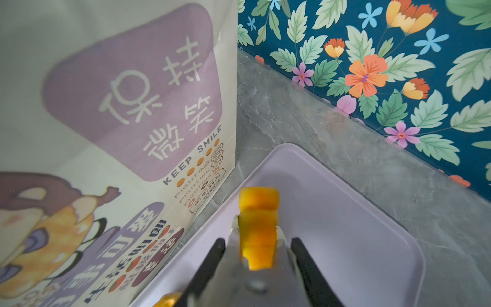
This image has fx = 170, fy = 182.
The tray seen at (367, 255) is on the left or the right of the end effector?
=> right
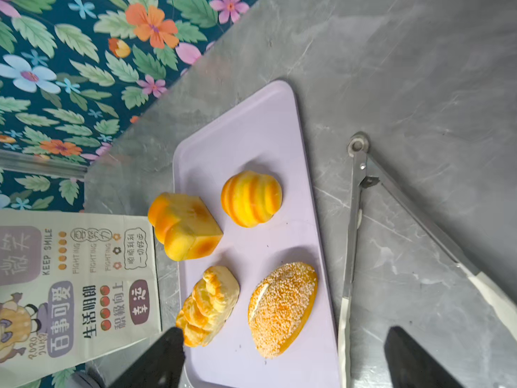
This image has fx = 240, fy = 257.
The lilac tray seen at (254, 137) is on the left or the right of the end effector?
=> left
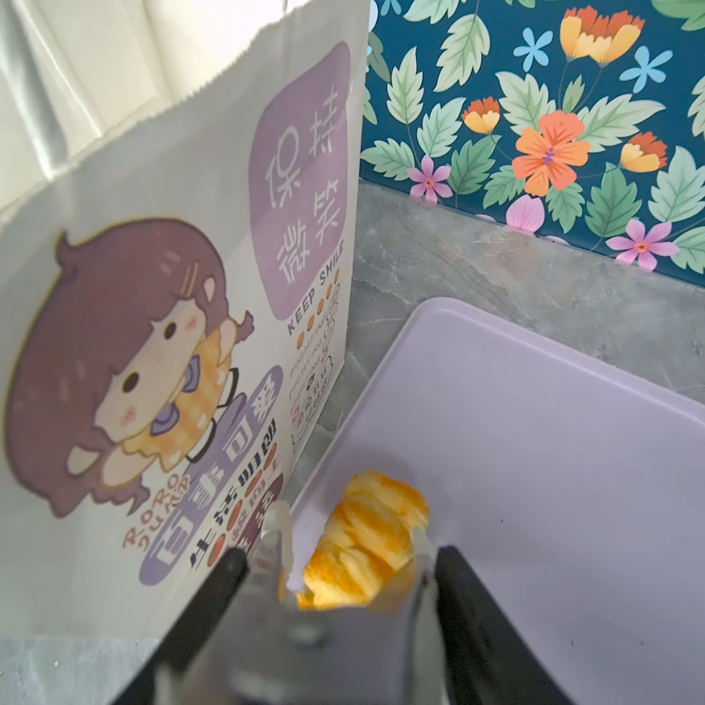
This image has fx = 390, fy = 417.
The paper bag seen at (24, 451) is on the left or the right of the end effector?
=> left
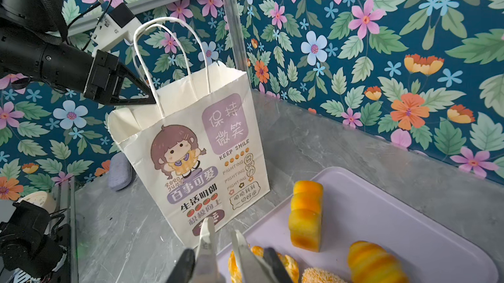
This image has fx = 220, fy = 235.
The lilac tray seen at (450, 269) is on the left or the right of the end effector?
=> right
